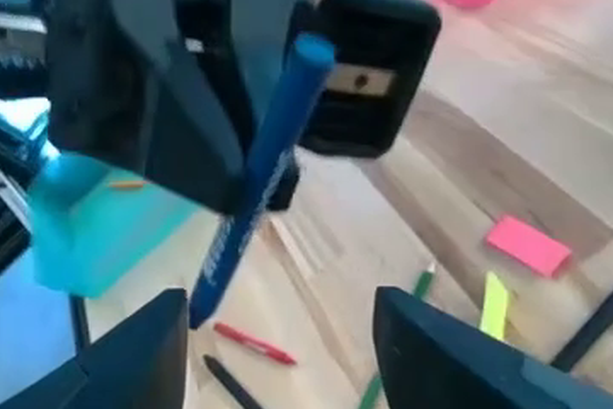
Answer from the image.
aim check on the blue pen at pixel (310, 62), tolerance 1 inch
nope
